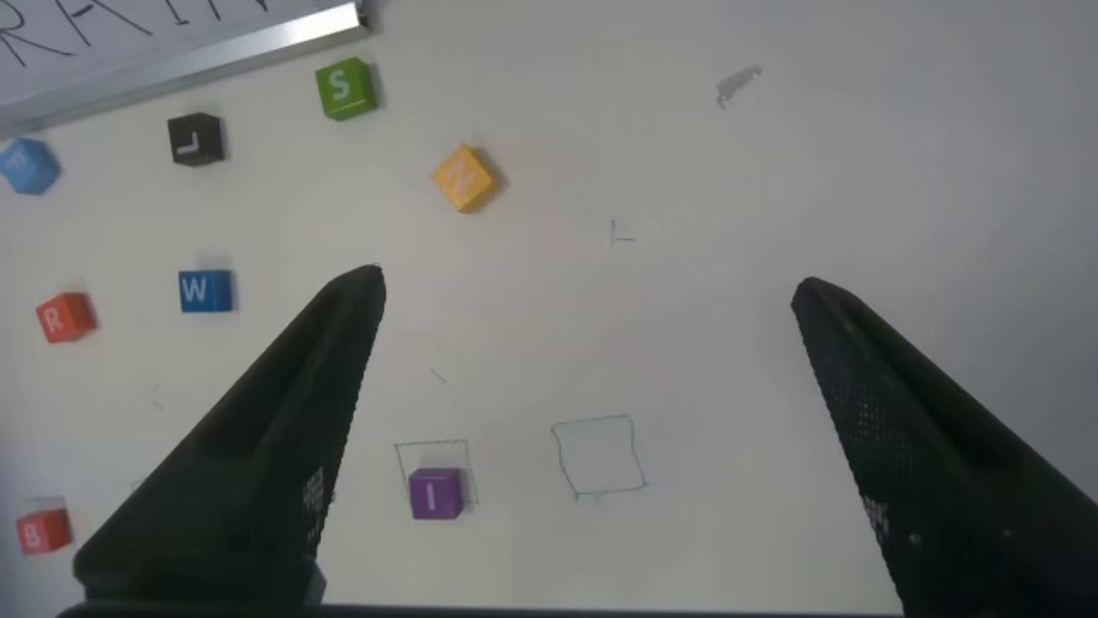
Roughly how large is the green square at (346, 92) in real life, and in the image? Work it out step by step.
Physical size ≈ 3.2 cm
Edge pixels: (339, 63), (353, 116)
Size in the image = √((353 − 339)² + (116 − 63)²) = 55 px
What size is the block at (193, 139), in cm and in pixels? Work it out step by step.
Physical size ≈ 3.3 cm
Edge pixels: (170, 143), (221, 136)
Size in the image = √((221 − 170)² + (143 − 136)²) = 51 px
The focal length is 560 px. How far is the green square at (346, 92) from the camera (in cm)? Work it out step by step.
Depth = focal length × physical size / size in the image = 560 × 3.2 / 55 = 32.6 cm
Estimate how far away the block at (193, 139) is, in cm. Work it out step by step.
Depth = focal length × physical size / size in the image = 560 × 3.3 / 51 = 36.2 cm
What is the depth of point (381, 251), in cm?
36.7
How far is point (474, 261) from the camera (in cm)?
35.5
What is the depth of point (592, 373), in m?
0.345
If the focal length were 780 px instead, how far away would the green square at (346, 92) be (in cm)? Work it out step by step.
Depth = focal length × physical size / size in the image = 780 × 3.2 / 55 = 45.4 cm
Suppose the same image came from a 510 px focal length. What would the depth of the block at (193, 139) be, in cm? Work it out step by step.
Depth = focal length × physical size / size in the image = 510 × 3.3 / 51 = 33.0 cm
